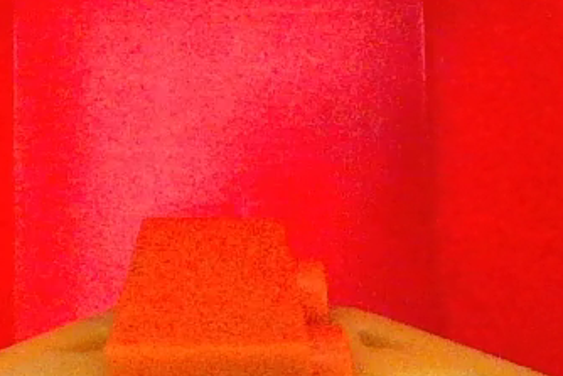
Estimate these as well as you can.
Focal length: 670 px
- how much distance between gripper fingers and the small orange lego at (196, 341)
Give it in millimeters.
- Approximately 32 millimeters
